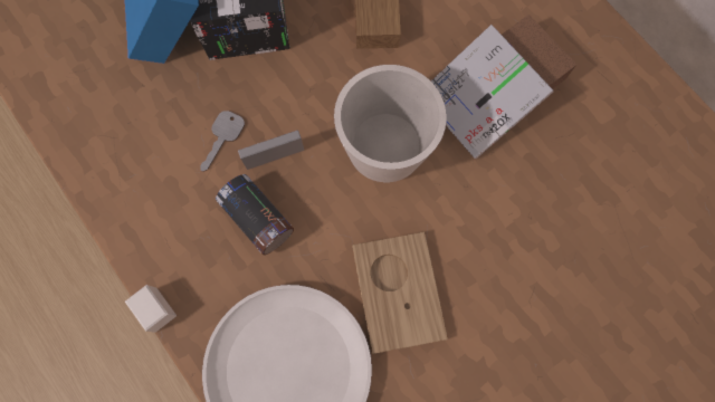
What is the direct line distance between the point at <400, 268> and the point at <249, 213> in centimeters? 13.1cm
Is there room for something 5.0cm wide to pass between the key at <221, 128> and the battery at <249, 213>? No
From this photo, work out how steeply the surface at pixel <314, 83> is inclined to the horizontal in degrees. 0 degrees
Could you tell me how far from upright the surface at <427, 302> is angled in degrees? 90 degrees
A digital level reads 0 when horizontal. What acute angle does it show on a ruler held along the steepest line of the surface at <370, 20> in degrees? 0 degrees
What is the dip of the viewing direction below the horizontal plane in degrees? 76 degrees
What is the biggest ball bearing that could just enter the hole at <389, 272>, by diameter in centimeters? 3.1cm
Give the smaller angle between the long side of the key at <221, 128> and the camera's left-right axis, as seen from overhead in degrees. 63 degrees
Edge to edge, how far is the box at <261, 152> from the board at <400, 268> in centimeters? 9.5cm
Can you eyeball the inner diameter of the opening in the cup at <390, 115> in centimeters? 7.6cm
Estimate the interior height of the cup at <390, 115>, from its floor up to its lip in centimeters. 6.6cm
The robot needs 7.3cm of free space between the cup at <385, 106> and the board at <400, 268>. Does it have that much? No
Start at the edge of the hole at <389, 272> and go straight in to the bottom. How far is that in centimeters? 0.7cm
